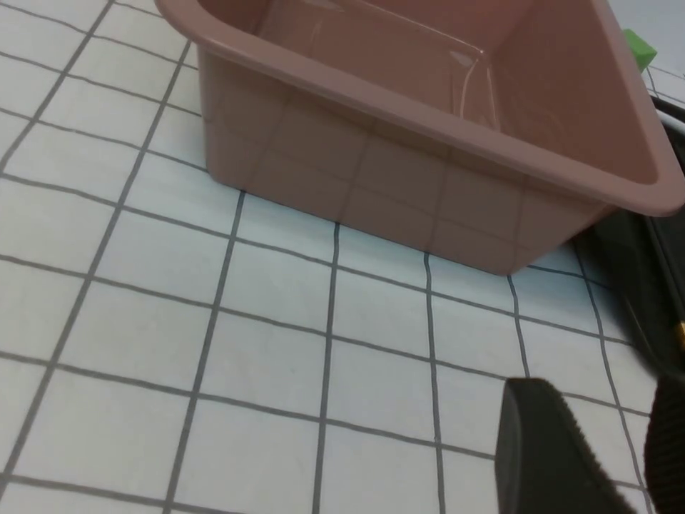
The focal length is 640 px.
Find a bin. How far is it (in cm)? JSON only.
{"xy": [436, 135], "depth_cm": 24.9}
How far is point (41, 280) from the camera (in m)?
0.24
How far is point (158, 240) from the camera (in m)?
0.27
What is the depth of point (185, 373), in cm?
23.4
